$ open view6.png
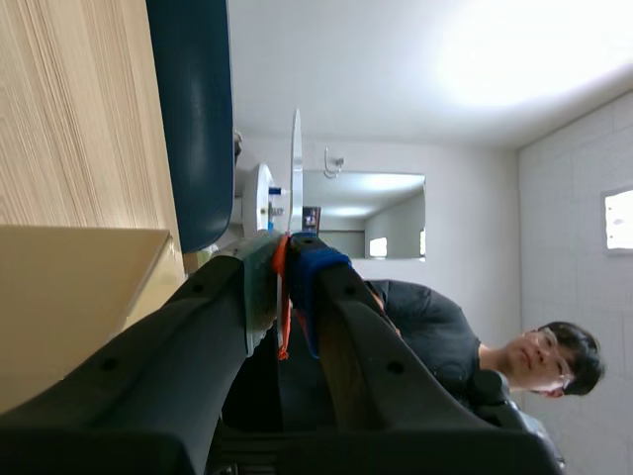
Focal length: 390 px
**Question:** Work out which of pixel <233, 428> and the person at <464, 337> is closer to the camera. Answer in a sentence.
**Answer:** Depth-wise, of pixel <233, 428> and the person at <464, 337>, the nearer is pixel <233, 428>.

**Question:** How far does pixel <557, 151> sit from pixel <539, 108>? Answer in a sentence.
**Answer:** The actual distance between pixel <539, 108> and pixel <557, 151> is close to 0.41 m.

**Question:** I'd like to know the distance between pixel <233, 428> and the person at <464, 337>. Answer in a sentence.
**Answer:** The person at <464, 337> lies at a distance from pixel <233, 428> of about 0.67 m.

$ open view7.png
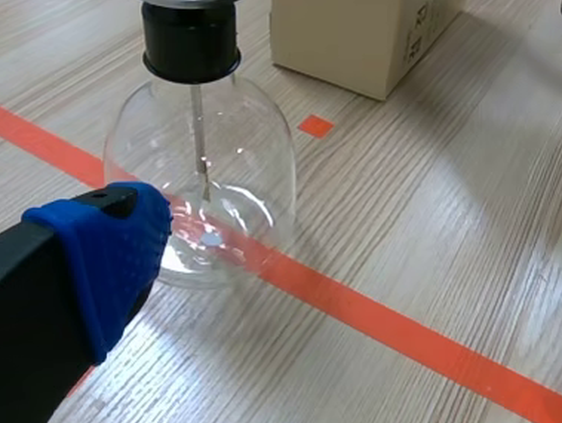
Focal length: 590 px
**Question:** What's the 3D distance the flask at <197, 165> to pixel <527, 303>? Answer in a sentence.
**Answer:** The distance of the flask at <197, 165> from pixel <527, 303> is about 0.18 m.

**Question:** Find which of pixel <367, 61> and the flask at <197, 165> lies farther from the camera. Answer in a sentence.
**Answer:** For pixel <367, 61> versus the flask at <197, 165>, the deeper object is pixel <367, 61>.

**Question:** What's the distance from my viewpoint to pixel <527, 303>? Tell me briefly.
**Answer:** Pixel <527, 303> sits 0.30 m from the camera.

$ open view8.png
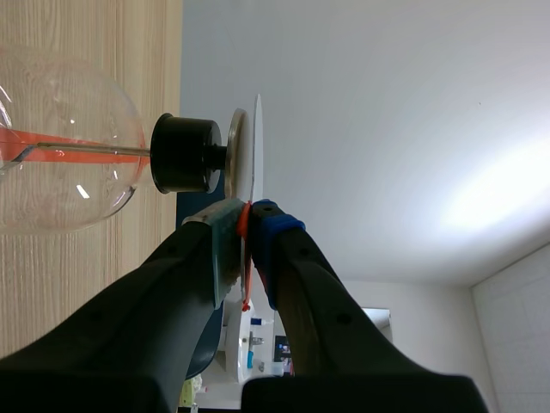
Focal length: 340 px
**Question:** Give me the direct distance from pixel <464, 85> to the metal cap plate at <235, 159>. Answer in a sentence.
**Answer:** Going straight from pixel <464, 85> to the metal cap plate at <235, 159> covers 1.26 m.

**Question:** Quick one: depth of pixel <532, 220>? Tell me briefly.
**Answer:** The range from the camera to pixel <532, 220> is 1.85 m.

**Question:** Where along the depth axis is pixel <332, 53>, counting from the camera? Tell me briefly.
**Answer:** The z-distance from the camera to pixel <332, 53> is 1.07 m.

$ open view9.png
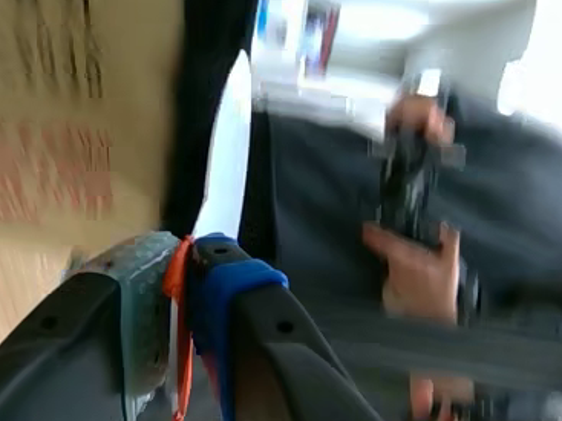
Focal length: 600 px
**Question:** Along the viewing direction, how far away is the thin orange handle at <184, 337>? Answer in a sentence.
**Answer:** From the look of it, the thin orange handle at <184, 337> is 0.11 m from the camera.

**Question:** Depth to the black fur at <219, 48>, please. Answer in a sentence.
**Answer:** The black fur at <219, 48> is at a depth of 0.12 m.

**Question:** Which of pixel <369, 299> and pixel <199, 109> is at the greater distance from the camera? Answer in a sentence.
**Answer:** Of pixel <369, 299> and pixel <199, 109>, the one farther from the camera is pixel <369, 299>.

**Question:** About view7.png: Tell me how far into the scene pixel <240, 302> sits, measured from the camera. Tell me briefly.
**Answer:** The range from the camera to pixel <240, 302> is 0.30 m.

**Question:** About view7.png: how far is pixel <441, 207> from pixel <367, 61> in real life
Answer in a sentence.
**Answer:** The segment joining pixel <367, 61> and pixel <441, 207> has a length of 0.12 m.

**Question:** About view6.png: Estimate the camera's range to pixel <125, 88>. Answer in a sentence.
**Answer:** Relative to the camera, pixel <125, 88> sits at a depth of 0.38 m.

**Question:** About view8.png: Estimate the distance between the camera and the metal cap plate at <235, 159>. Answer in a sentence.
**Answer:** From the look of it, the metal cap plate at <235, 159> is 0.15 m from the camera.

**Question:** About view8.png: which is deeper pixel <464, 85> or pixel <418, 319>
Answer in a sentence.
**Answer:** Comparing pixel <418, 319> and pixel <464, 85>, the more distant object is pixel <418, 319>.

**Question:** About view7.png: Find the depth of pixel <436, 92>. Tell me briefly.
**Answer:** The distance between the lens and pixel <436, 92> is 0.42 m.

